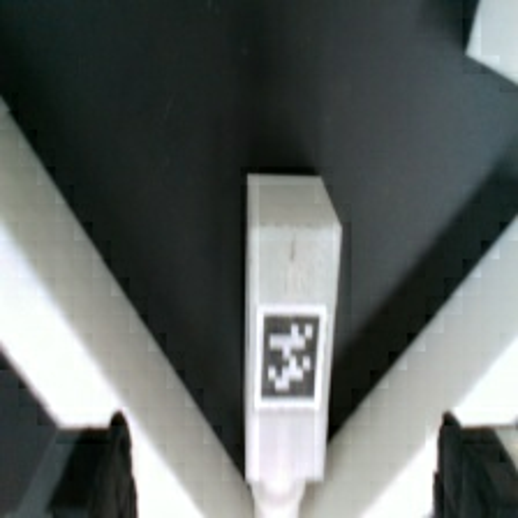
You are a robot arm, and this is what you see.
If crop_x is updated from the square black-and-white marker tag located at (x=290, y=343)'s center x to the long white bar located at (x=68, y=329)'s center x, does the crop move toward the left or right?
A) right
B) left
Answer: B)
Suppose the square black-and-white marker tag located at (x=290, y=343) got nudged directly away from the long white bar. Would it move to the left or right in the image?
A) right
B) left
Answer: A)
